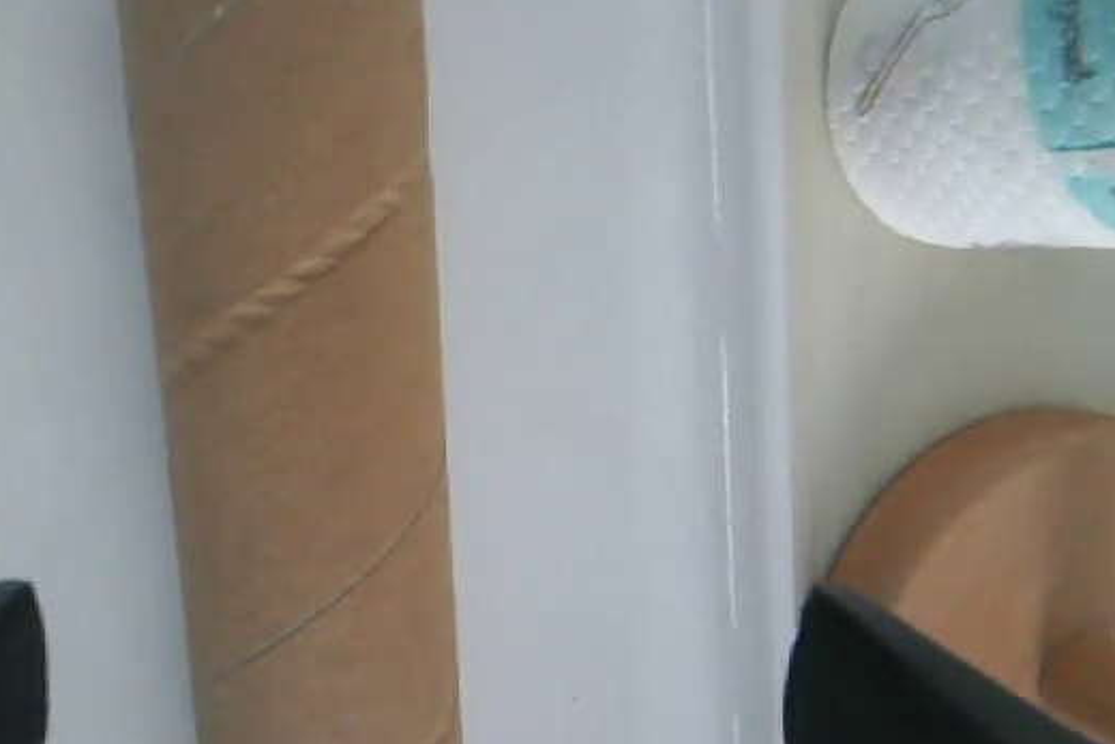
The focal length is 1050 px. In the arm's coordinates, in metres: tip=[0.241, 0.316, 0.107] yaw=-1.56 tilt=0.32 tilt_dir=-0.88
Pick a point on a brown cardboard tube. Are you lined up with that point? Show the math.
Brown cardboard tube: pixel (296, 402)
Spot straight below the gripper: (341, 525)
Gap right in the image ≈ -0.008 m
Gap up in the image ≈ 0.020 m
Image right, in the arm's axes = (cos(yaw), sin(yaw)) = (cos(-1.56), sin(-1.56)) = (0.011, -1.000)
Image up, in the arm's axes = (-sin(yaw), cos(yaw)) = (1.000, 0.011)
Move = gap right * image right + gap up * image up = -0.008 * (0.011, -1.000) + 0.020 * (1.000, 0.011) = (0.020, 0.008) m
New position = tip + move = (0.241, 0.316) + (0.020, 0.008) = (0.261, 0.324) m
Distance to move = sqrt(0.020^2 + 0.008^2) = 0.022 m
Lined up (within 0.02 m)? 0.022 >= 0.02, so no
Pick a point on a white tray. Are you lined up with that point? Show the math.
White tray: pixel (607, 337)
Spot straight below the gripper: (341, 525)
Gap right in the image ≈ 0.072 m
Gap up in the image ≈ 0.023 m
Image right, in the arm's axes = (cos(yaw), sin(yaw)) = (cos(-1.56), sin(-1.56)) = (0.011, -1.000)
Image up, in the arm's axes = (-sin(yaw), cos(yaw)) = (1.000, 0.011)
Move = gap right * image right + gap up * image up = 0.072 * (0.011, -1.000) + 0.023 * (1.000, 0.011) = (0.024, -0.072) m
New position = tip + move = (0.241, 0.316) + (0.024, -0.072) = (0.265, 0.244) m
Distance to move = sqrt(0.024^2 + (-0.072)^2) = 0.076 m
Lined up (within 0.02 m)? 0.076 >= 0.02, so no
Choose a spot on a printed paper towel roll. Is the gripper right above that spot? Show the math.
Printed paper towel roll: pixel (983, 82)
Spot straight below the gripper: (341, 525)
Gap right in the image ≈ 0.121 m
Gap up in the image ≈ 0.076 m
Image right, in the arm's axes = (cos(yaw), sin(yaw)) = (cos(-1.56), sin(-1.56)) = (0.011, -1.000)
Image up, in the arm's axes = (-sin(yaw), cos(yaw)) = (1.000, 0.011)
Move = gap right * image right + gap up * image up = 0.121 * (0.011, -1.000) + 0.076 * (1.000, 0.011) = (0.077, -0.120) m
New position = tip + move = (0.241, 0.316) + (0.077, -0.120) = (0.318, 0.196) m
Distance to move = sqrt(0.077^2 + (-0.120)^2) = 0.143 m
Lined up (within 0.02 m)? 0.143 >= 0.02, so no
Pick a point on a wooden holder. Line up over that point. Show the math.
Wooden holder: pixel (993, 554)
Spot straight below the gripper: (341, 525)
Gap right in the image ≈ 0.164 m
Gap up in the image ≈ -0.027 m
Image right, in the arm's axes = (cos(yaw), sin(yaw)) = (cos(-1.56), sin(-1.56)) = (0.011, -1.000)
Image up, in the arm's axes = (-sin(yaw), cos(yaw)) = (1.000, 0.011)
Move = gap right * image right + gap up * image up = 0.164 * (0.011, -1.000) + (-0.027) * (1.000, 0.011) = (-0.025, -0.164) m
New position = tip + move = (0.241, 0.316) + (-0.025, -0.164) = (0.216, 0.152) m
Distance to move = sqrt((-0.025)^2 + (-0.164)^2) = 0.166 m
Lined up before the move (within 0.02 m)? 0.166 >= 0.02, so no
